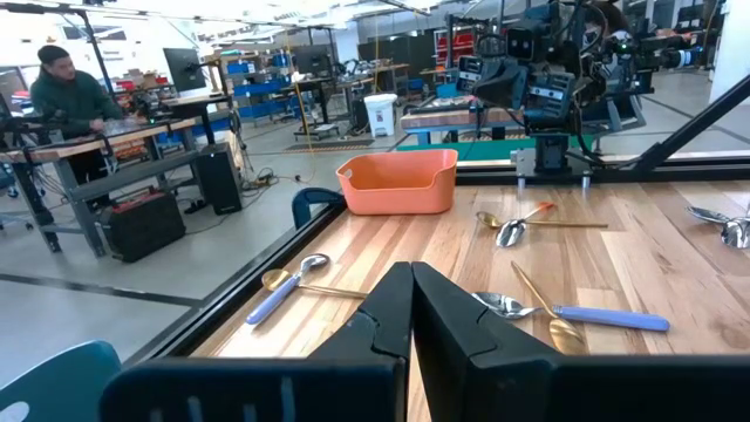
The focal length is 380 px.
What move in the plane at right angles to the fingers makes the tool tip face the gold spoon at [568, 341] head-on?
=> right 155 mm / down 160 mm
How far ahead of the fingertips, in the direction they point, is the gold handle at [517, 269]?
=> 303 mm
For this image, determine the depth of the gold spoon at [568, 341].
=> 327 mm
Please report the left/right offset of the gold handle at [517, 269] from the gripper.
=> right 154 mm
